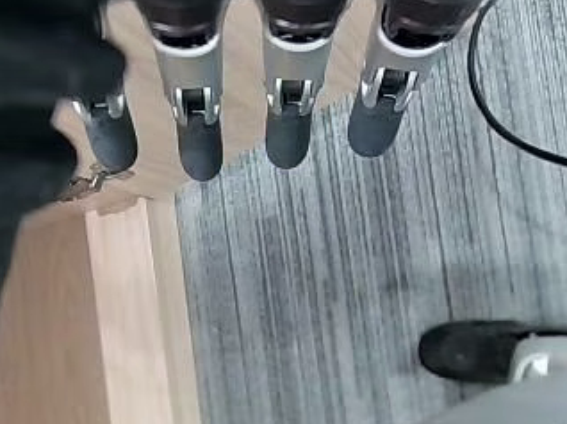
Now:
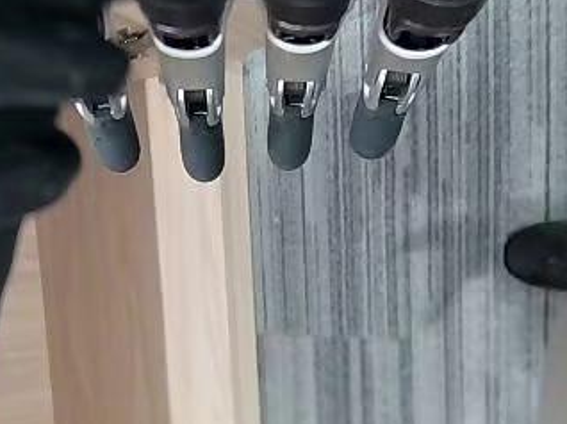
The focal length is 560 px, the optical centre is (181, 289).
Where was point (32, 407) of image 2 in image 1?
out of view
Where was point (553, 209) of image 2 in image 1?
[455, 310]
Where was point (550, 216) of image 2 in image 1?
[453, 317]
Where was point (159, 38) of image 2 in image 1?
on the gripper
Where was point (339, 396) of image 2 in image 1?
out of view
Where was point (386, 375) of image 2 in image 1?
out of view
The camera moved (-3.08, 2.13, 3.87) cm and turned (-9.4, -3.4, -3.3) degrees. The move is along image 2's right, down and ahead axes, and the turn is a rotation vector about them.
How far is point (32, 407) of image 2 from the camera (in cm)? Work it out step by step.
In image 1: out of view, so can't triangulate
Depth by eye ≈ 82.5 cm
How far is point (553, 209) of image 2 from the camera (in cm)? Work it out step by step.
In image 1: (455, 310)
Lens distortion: small
Without the rotation = (455, 310) rotated by (9.4, 3.4, 3.3) degrees = (500, 234)
Disparity in x = 500 - 553 = -53 px
Pixels from centre = 500 - 181 = 319 px
Depth = (focal length * move right - pixels from centre * move ahead) / disparity = (560 * (-3.08) - 319 * 3.87) / (-53) = (-1724.8 - 1234.53) / (-53) = -2959.33 / (-53) = 55.8 cm
